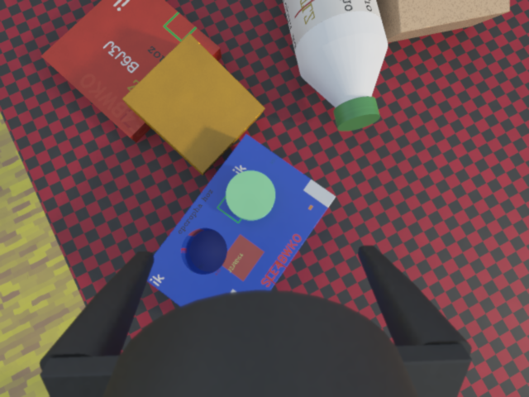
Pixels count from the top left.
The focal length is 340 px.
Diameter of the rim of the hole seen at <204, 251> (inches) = 1
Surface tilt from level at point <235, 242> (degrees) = 0
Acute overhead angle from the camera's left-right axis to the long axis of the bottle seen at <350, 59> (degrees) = 78
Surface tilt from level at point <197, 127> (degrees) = 13
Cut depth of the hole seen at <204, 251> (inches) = 1
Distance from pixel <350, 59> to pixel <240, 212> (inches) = 5
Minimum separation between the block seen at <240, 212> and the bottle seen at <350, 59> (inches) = 2
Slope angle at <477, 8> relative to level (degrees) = 22
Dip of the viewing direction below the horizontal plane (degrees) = 82
